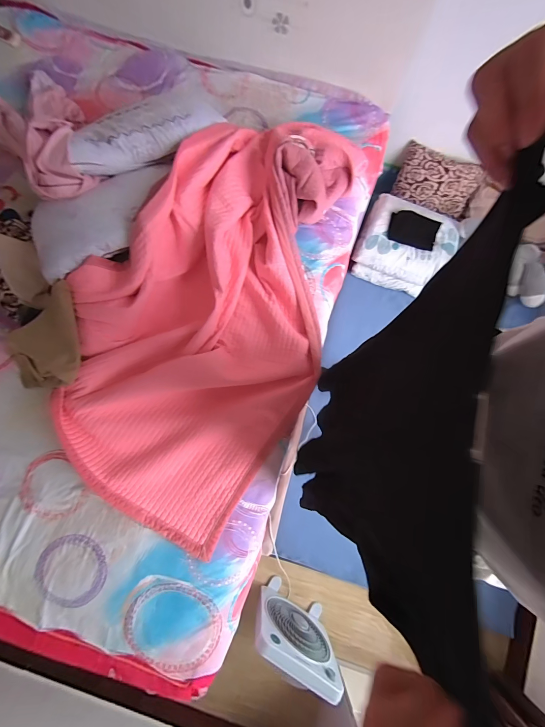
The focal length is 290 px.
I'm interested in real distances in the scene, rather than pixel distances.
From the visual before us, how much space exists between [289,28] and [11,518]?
2.088 meters

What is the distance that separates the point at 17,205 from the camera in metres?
1.117

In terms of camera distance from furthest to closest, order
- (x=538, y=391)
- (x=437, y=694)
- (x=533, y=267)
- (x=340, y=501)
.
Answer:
(x=533, y=267), (x=340, y=501), (x=538, y=391), (x=437, y=694)

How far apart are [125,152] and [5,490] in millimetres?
1201

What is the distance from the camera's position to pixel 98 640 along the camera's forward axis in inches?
33.49

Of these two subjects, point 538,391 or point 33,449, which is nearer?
point 538,391

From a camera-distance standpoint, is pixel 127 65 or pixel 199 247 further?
pixel 127 65

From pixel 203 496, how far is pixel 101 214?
95.4 centimetres

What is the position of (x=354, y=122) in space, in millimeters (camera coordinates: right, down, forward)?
(352, -1037, 1251)

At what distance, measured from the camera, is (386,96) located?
138.7 cm

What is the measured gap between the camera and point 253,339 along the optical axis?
3.415 ft

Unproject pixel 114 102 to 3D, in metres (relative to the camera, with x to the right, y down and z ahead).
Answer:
(-0.728, -1.204, 1.339)

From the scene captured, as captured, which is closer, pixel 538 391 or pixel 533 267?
pixel 538 391

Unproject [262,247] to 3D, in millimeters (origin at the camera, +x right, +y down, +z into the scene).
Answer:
(-38, -445, 1112)

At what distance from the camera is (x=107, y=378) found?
923 millimetres

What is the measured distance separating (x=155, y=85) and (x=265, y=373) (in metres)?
1.511

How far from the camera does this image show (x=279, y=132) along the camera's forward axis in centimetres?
112.4

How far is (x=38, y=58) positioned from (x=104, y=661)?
2.512m

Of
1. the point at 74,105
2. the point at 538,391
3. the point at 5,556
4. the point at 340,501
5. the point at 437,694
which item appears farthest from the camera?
the point at 74,105

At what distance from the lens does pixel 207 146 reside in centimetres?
110.1

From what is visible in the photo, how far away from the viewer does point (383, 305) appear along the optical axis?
158.2cm

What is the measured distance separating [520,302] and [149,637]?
2211 mm

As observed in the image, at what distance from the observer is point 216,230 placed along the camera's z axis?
3.145 ft
